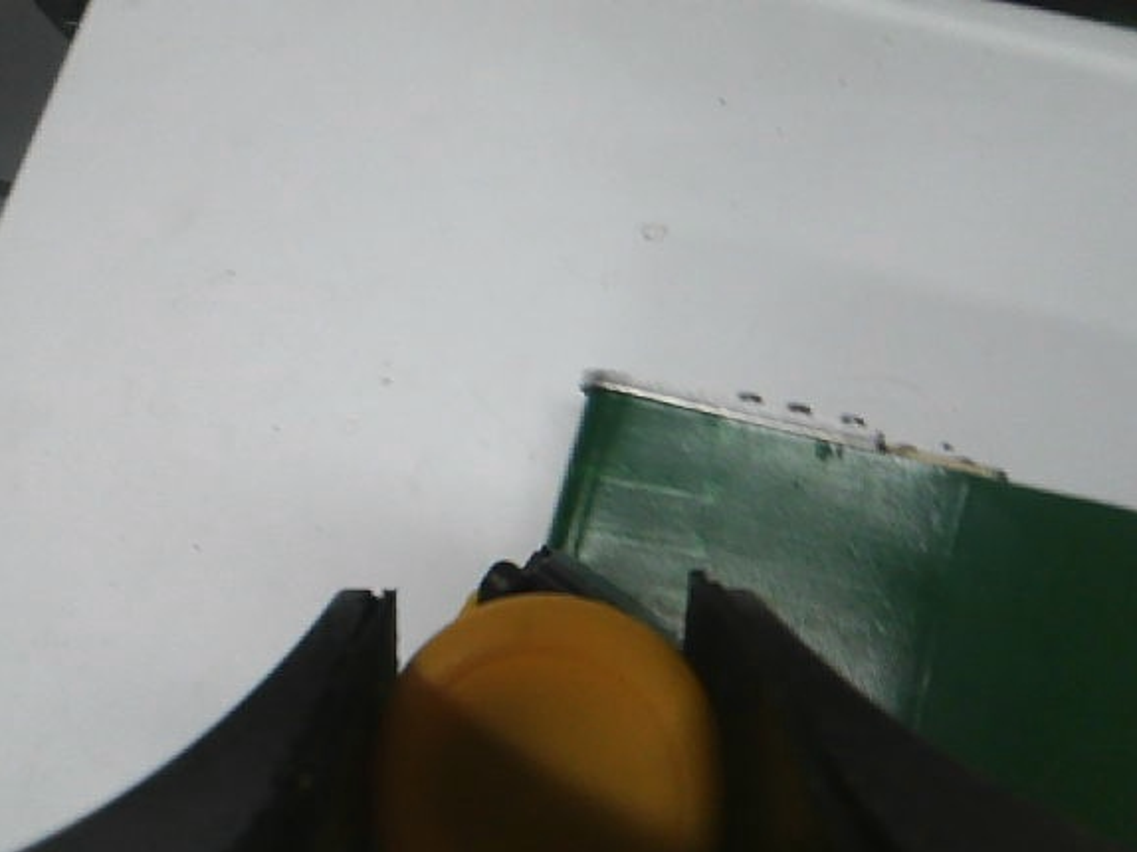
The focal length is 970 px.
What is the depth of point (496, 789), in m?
0.101
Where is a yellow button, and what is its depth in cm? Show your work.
Location: (547, 817)
Endpoints: (377, 772), (720, 772)
Span in the image = 720 - 377 = 343 px
True span ≈ 3.7 cm
Distance = focal length * true span / span in the image = 970 * 3.7 / 343 = 10.5 cm
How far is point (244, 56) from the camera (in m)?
0.366
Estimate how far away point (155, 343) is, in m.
0.346
